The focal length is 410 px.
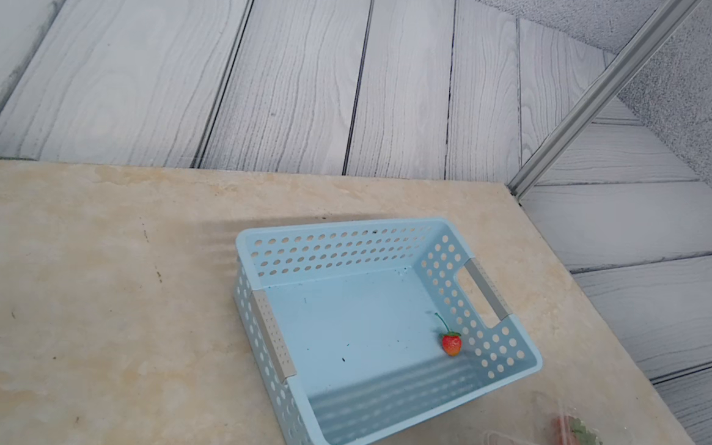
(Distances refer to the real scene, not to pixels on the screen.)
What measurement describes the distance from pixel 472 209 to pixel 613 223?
0.803 ft

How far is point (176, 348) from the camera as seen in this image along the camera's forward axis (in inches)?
13.95

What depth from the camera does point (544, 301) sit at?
686 millimetres

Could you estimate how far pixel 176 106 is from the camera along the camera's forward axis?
1.566ft

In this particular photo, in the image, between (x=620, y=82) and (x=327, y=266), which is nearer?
(x=327, y=266)

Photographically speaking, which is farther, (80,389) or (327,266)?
(327,266)

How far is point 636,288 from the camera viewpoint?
745 millimetres

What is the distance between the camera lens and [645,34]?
0.749 m

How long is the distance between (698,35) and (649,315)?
1.335 feet

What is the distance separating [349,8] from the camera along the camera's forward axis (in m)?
0.527

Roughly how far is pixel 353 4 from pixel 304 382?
16.16 inches

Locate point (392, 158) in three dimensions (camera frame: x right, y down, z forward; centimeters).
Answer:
(5.4, -9.2, 70.6)

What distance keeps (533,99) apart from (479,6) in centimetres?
23.1

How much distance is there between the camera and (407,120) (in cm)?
67.3

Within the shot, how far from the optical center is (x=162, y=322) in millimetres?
365

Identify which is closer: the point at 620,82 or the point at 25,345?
the point at 25,345

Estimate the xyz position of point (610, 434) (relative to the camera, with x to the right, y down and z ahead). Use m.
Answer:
(0.307, 0.243, 0.504)
